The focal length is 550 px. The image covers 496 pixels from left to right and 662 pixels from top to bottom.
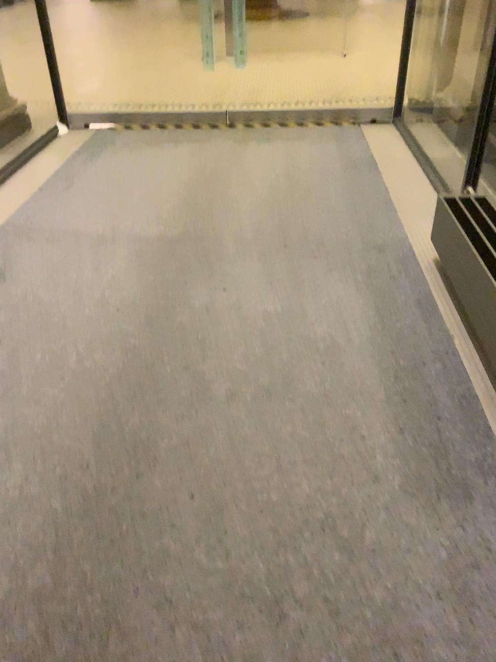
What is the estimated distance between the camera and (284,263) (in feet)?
8.36

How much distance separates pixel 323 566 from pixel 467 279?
1.20 m

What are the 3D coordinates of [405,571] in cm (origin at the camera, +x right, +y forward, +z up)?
(37, 126, -57)

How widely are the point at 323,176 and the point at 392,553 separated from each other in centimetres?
269

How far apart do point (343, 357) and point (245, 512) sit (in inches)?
28.7

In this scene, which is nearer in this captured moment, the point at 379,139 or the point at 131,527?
the point at 131,527

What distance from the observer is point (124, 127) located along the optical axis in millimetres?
4672

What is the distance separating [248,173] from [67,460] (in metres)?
2.52

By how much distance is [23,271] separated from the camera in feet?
8.52

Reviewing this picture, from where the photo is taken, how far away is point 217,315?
219 centimetres

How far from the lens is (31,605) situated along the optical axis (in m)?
1.24

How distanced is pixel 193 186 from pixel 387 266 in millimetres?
1499

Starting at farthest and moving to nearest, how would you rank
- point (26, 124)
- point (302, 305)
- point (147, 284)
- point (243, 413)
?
point (26, 124) > point (147, 284) > point (302, 305) > point (243, 413)

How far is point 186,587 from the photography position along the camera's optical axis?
4.12ft

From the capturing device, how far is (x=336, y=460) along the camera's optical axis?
1.56m

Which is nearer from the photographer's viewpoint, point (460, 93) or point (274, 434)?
point (274, 434)

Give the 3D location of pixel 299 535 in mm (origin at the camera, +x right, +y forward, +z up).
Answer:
(131, 1360, -525)

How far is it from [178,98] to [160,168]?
5.11 feet

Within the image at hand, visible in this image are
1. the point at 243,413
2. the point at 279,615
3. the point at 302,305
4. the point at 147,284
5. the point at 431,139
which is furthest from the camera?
the point at 431,139

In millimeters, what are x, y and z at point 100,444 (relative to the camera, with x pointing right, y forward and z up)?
(-437, 1634, -361)

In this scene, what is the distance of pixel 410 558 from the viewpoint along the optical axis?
4.24 feet

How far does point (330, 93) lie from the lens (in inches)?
195

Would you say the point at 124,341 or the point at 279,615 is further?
the point at 124,341
